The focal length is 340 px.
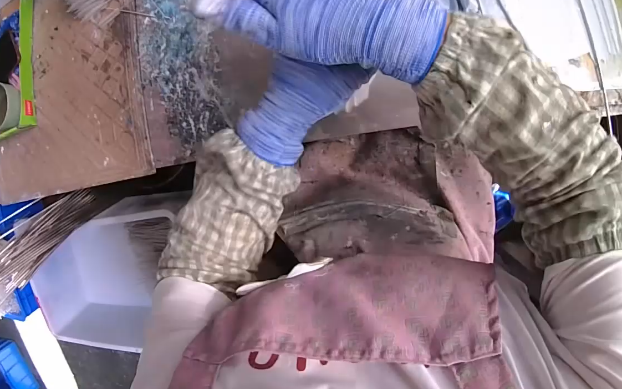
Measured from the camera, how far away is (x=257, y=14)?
18.3 cm

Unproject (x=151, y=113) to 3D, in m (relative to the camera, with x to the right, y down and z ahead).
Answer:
(-0.225, -0.112, 0.435)

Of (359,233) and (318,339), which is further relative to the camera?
(359,233)

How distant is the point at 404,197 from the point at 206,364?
0.319 metres

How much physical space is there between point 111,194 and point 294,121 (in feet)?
2.144

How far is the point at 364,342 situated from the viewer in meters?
0.207

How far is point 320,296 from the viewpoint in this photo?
24.9 cm

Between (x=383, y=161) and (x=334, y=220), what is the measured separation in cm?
14.2

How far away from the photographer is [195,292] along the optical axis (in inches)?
11.35

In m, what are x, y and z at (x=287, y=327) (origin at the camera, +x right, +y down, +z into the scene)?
(-0.016, 0.095, 0.231)

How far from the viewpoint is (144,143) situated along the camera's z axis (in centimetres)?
43.9

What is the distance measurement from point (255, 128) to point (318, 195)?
0.209 meters

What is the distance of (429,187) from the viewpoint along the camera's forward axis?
45.0 cm

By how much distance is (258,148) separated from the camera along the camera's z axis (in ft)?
0.935

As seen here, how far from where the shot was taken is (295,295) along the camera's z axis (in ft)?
0.847

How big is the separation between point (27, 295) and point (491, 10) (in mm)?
1283

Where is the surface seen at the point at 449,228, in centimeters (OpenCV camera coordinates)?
(17.6, 4.5, 41.0)

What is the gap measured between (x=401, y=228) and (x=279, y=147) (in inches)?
6.92

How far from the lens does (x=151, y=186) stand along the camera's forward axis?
2.616ft
